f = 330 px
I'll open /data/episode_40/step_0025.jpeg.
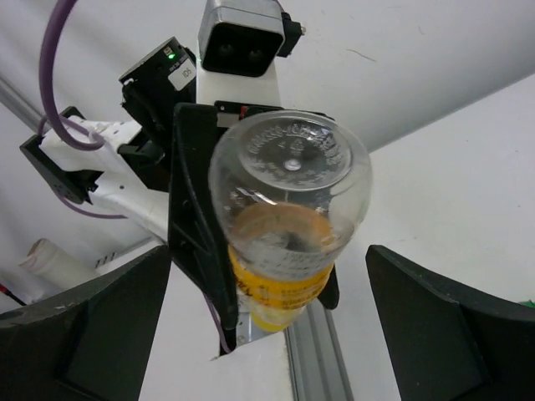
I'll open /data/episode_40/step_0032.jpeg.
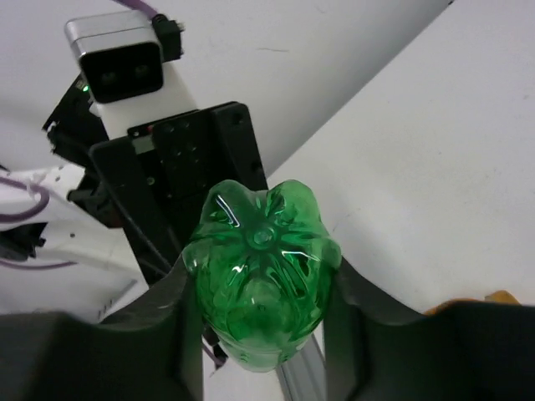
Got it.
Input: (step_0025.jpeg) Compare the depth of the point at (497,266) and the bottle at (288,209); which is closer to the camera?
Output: The bottle at (288,209) is closest.
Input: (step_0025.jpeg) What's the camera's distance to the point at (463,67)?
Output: Estimated at 73.2 centimeters.
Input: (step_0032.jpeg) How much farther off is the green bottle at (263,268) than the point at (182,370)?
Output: Something like 4.0 centimeters.
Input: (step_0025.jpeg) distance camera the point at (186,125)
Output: I'd estimate 18.7 centimeters.
